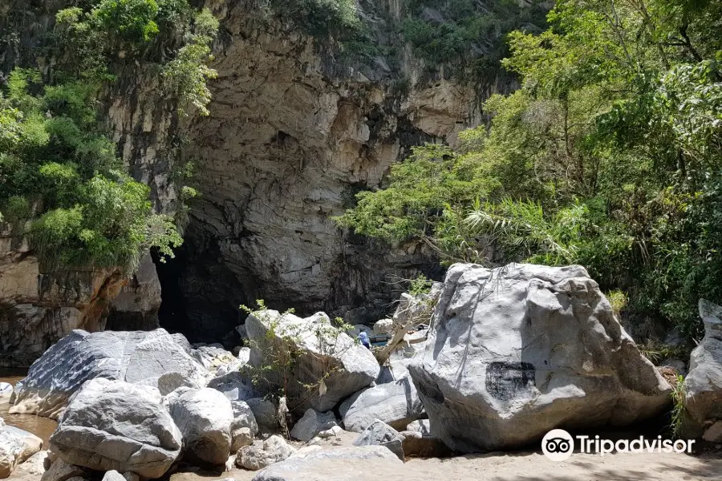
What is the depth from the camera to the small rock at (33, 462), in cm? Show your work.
Edge pixels: (22, 470), (47, 451)
Physical size parallel to the image plane ≈ 36.2 cm
Apparent size = sqrt((47 - 22)^2 + (470 - 451)^2) = 31 px
Focal length ≈ 560 px
Distance from the camera = focal length * physical size / apparent size = 560 * 36.2 / 31 = 653.9 cm
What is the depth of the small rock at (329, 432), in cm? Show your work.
Edge pixels: (318, 436), (341, 427)
Physical size parallel to the image plane ≈ 35.1 cm
Apparent size = sqrt((341 - 318)^2 + (436 - 427)^2) = 25 px
Distance from the camera = focal length * physical size / apparent size = 560 * 35.1 / 25 = 786.2 cm
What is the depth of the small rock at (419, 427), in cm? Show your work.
Edge pixels: (406, 427), (430, 427)
Physical size parallel to the image plane ≈ 31.2 cm
Apparent size = 430 - 406 = 24 px
Distance from the camera = focal length * physical size / apparent size = 560 * 31.2 / 24 = 728.0 cm
